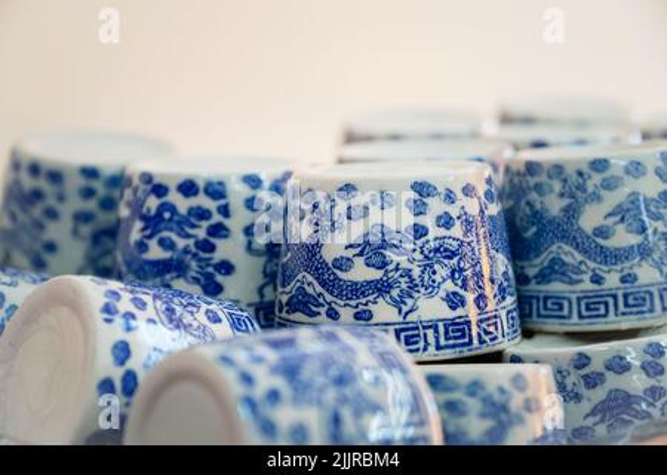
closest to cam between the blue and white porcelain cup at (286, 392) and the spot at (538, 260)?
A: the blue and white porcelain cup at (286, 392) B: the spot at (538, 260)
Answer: A
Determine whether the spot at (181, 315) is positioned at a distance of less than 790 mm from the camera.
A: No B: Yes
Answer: B
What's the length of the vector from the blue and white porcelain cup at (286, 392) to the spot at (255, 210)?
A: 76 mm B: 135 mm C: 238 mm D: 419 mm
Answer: B
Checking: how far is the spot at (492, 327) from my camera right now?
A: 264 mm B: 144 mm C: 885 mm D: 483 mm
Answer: D
